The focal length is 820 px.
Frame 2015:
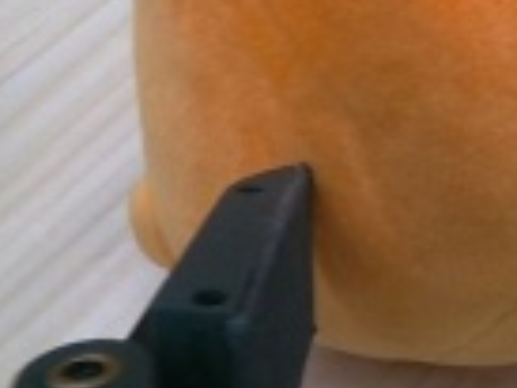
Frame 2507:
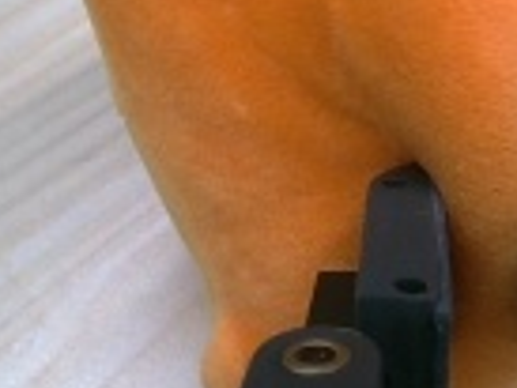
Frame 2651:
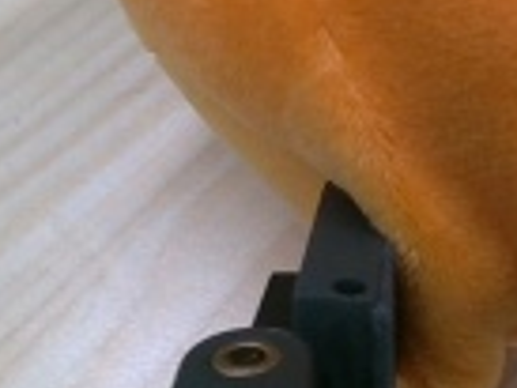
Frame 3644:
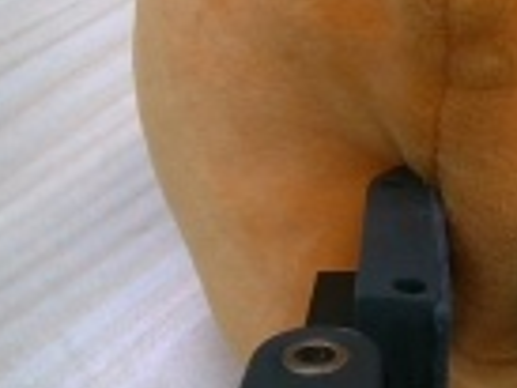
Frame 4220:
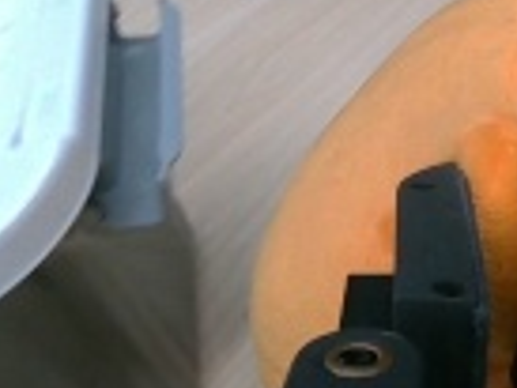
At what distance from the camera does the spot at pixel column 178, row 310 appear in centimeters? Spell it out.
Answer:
Thirty-one centimetres
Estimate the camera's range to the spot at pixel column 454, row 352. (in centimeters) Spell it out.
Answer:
Eight centimetres
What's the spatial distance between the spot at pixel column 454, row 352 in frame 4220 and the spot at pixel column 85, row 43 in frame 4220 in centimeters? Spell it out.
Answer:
Nineteen centimetres
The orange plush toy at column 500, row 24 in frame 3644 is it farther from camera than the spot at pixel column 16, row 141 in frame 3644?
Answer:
Nope
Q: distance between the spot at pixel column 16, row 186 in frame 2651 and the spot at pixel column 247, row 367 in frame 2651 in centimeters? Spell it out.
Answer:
Ten centimetres
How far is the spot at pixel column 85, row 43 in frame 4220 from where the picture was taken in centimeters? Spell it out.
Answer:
Twenty-four centimetres
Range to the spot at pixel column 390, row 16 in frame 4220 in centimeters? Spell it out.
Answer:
Forty-two centimetres
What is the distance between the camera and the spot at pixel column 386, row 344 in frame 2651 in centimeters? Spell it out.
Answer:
Seven centimetres
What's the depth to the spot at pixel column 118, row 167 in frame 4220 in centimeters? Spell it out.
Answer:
Twenty-three centimetres
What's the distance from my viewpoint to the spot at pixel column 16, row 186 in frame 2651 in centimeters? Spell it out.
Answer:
Sixteen centimetres
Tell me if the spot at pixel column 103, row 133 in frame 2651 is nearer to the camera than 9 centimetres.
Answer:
Nope
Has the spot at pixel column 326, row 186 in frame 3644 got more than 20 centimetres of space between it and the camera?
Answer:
Nope
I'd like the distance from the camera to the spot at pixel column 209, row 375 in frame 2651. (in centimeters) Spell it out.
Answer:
Seven centimetres
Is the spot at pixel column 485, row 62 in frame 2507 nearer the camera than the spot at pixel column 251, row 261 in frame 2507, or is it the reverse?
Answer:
The spot at pixel column 485, row 62 in frame 2507
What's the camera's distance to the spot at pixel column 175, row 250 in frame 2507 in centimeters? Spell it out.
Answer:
Eighteen centimetres
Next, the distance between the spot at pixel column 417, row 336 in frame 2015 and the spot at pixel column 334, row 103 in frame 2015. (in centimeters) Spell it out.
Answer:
Four centimetres
